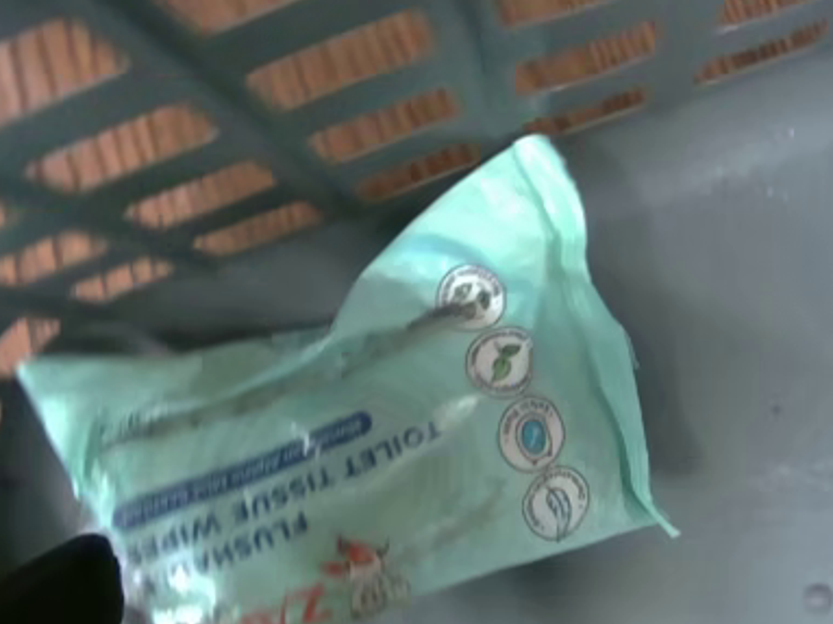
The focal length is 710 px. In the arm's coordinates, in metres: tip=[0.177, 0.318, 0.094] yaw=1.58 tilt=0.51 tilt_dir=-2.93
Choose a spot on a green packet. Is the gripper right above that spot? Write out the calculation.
Green packet: at (322, 470)
Spot straight below the gripper: (502, 513)
Offset right in the image ≈ -0.034 m
Offset up in the image ≈ 0.008 m
Image right, in the arm's axes = (cos(yaw), sin(yaw)) = (cos(1.58), sin(1.58)) = (-0.009, 1.000)
Image up, in the arm's axes = (-sin(yaw), cos(yaw)) = (-1.000, -0.009)
Move = offset right · image right + offset up · image up = -0.034 · (-0.009, 1.000) + 0.008 · (-1.000, -0.009) = (-0.008, -0.034) m
New position = tip + move = (0.177, 0.318) + (-0.008, -0.034) = (0.169, 0.284) m
Length of the move = √((-0.008)² + (-0.034)²) = 0.035 m
Lined up (within 0.02 m)? 0.035 ≥ 0.02, so no
